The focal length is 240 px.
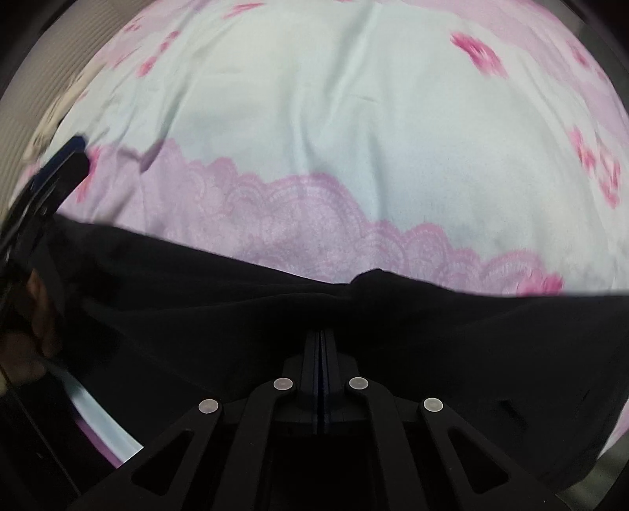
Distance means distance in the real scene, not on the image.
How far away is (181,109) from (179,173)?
3.42 inches

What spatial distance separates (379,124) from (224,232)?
0.173 meters

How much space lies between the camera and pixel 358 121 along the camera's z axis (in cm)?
18.1

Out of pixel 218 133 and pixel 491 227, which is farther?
pixel 218 133

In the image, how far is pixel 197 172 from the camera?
0.218 metres

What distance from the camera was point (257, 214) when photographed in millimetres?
207

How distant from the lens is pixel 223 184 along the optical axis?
21.2cm

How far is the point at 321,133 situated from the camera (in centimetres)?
18.9

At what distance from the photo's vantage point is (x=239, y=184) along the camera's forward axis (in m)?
0.209

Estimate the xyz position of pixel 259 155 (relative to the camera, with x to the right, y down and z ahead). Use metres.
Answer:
(-0.052, -0.109, 0.202)

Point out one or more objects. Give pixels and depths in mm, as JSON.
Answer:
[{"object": "black pants", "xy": [275, 315], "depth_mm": 130}]

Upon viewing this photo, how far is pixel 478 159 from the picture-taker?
164 millimetres

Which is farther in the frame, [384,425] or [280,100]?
[280,100]

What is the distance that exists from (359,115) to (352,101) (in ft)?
0.057

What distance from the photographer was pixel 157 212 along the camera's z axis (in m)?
0.230

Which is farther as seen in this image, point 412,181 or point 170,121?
point 170,121

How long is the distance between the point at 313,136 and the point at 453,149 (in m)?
0.127

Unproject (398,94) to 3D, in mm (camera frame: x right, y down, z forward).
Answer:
(77, -164, 168)
